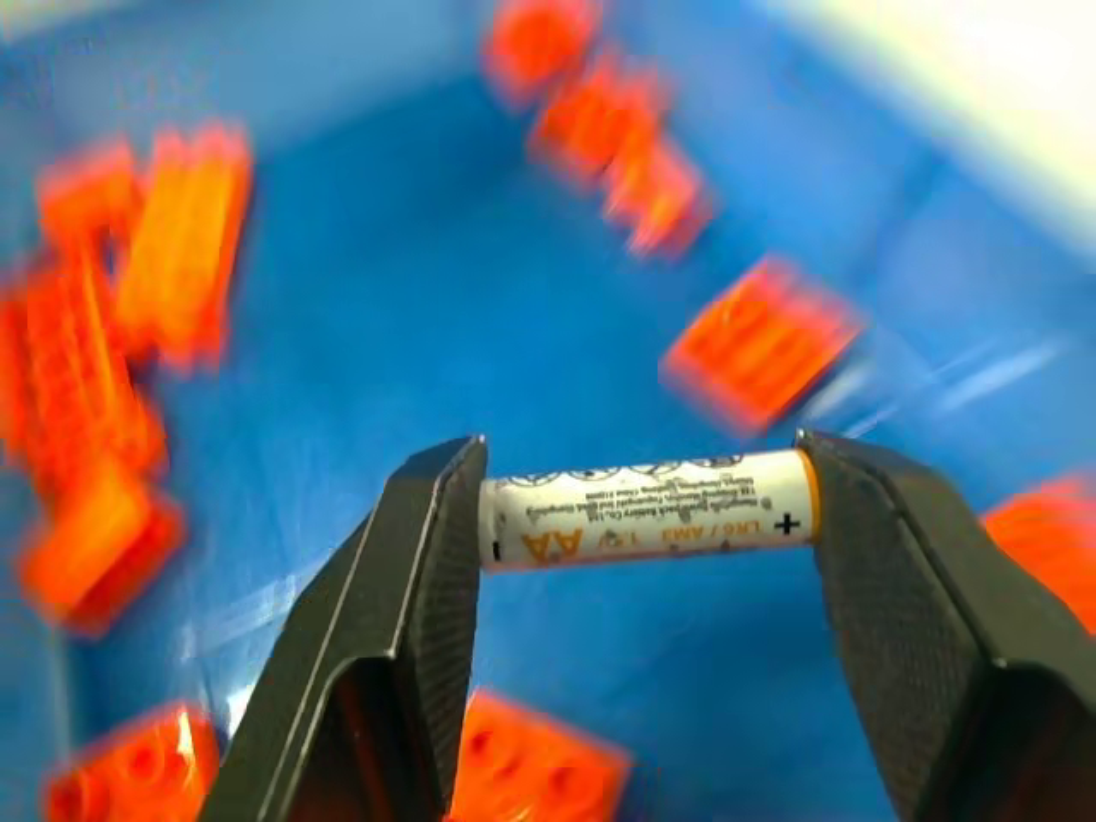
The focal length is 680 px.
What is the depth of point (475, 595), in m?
0.088
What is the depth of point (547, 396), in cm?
17.6
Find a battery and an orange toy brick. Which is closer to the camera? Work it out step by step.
Battery: at (756, 500), depth ≈ 9.4 cm
Orange toy brick: at (526, 769), depth ≈ 12.0 cm
Comparison: 9.4 < 12.0
Answer: battery
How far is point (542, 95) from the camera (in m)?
0.226
